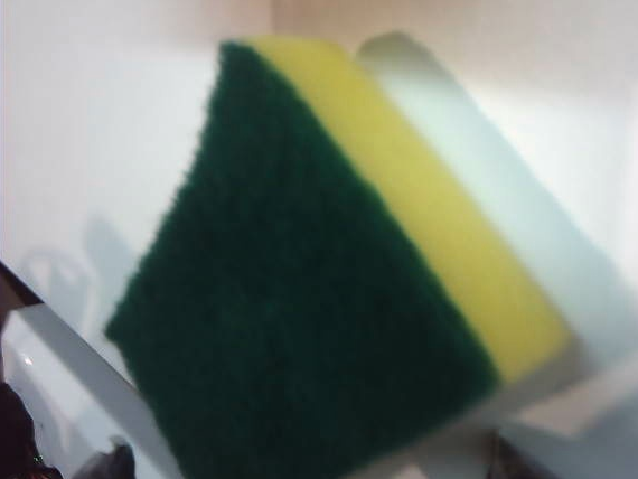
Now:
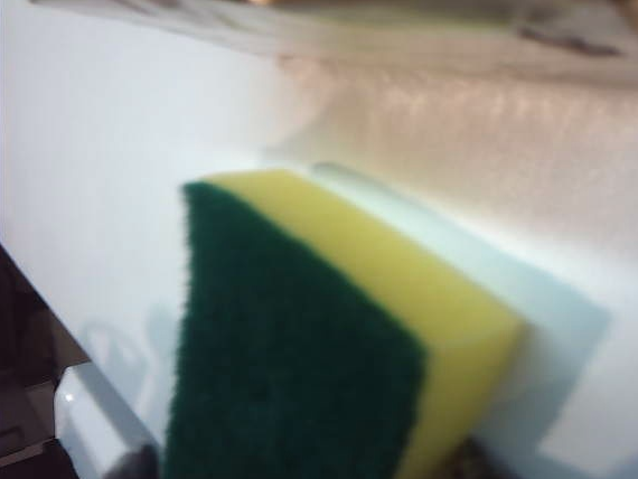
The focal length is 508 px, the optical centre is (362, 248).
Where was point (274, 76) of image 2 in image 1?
out of view
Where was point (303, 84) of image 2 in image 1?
out of view
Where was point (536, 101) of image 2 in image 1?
out of view
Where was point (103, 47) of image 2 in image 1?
out of view
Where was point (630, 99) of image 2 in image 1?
out of view
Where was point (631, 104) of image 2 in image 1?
out of view
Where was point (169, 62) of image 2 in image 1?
out of view
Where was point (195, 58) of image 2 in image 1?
out of view
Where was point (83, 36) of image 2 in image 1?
out of view
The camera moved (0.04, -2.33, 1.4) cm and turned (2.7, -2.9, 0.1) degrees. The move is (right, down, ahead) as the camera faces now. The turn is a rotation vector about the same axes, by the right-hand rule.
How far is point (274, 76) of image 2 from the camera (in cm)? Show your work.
Match in image 1: out of view, so can't triangulate
Depth by eye ~ 11.0 cm
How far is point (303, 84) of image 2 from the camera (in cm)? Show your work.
Match in image 1: out of view, so can't triangulate
Depth by eye ~ 10.4 cm
